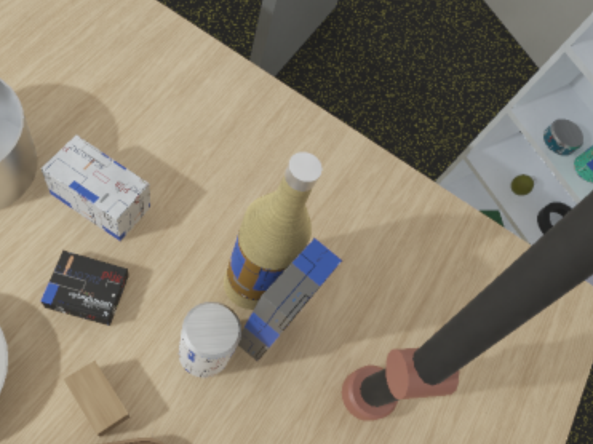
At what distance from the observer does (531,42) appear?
2.36 metres

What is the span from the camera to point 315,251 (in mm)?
551

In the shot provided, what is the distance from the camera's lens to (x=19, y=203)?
69.9 cm

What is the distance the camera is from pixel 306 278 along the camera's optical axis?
53.4 cm

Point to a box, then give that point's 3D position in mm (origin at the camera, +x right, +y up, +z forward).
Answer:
[286, 297], at (-10, -78, 519)

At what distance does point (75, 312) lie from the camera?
62.8 centimetres

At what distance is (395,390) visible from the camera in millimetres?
545
